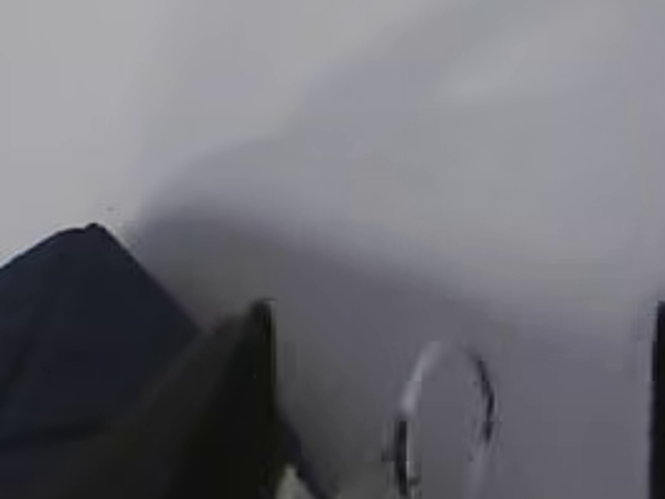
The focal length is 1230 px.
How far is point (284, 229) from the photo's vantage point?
0.274 meters

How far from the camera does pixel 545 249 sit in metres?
0.241

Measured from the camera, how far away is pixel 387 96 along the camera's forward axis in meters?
0.259

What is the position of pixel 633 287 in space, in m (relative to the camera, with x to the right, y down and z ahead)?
(0.057, 0.007, 0.232)

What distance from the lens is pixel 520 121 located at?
0.243 metres

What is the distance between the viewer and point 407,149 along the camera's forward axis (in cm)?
25.6

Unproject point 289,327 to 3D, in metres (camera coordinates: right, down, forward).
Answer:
(-0.009, 0.017, 0.275)

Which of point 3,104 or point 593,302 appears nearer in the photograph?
point 593,302

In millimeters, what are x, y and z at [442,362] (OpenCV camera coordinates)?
(23, 23, 255)

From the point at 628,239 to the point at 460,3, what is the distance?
0.060m

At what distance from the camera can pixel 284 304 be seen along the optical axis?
275 mm

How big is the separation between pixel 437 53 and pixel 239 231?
0.205 ft

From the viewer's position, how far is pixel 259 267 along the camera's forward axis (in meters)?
0.278

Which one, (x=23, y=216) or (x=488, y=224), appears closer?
(x=488, y=224)

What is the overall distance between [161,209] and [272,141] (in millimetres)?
34

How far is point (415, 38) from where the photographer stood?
25.4cm

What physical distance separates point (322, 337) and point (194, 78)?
0.067m

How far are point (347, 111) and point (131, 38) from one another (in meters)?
0.062

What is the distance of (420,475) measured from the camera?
0.851 feet

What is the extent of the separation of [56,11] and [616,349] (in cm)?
16.0
